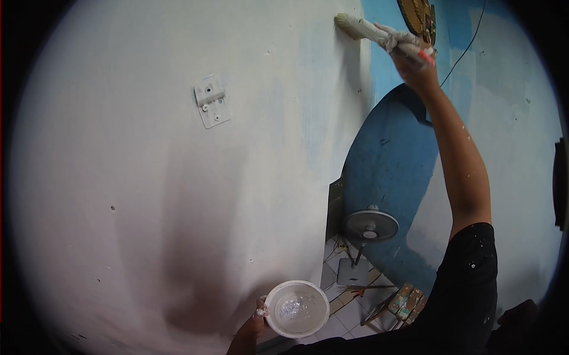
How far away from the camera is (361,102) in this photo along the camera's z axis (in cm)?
34.4

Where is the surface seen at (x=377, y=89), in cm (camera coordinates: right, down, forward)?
(20.8, -22.3, 35.0)

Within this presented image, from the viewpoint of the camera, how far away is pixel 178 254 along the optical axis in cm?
28.2

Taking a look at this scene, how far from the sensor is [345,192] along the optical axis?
1880 millimetres

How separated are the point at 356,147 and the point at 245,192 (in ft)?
4.806

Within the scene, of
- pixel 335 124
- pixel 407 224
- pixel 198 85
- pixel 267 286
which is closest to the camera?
pixel 198 85

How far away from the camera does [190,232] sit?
281 mm

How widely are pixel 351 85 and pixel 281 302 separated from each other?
0.588m

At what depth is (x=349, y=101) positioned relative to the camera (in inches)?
12.84

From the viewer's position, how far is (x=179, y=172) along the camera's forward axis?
22.8 centimetres

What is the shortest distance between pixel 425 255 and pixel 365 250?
862 millimetres

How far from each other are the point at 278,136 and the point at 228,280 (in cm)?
36.8

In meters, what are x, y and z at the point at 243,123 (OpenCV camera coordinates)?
(-0.066, -0.089, 0.250)

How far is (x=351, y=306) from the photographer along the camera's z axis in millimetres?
1505

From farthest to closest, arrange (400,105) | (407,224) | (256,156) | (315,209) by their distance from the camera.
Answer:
(407,224), (400,105), (315,209), (256,156)

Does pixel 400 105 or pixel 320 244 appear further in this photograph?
pixel 400 105

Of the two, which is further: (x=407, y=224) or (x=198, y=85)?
(x=407, y=224)

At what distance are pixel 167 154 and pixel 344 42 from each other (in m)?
0.352

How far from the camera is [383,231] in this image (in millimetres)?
1161

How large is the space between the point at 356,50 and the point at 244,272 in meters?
0.567

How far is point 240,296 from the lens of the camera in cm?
46.6

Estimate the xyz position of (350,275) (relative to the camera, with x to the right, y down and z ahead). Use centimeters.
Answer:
(69.1, 102.9, 178.8)

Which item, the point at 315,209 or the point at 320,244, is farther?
the point at 320,244
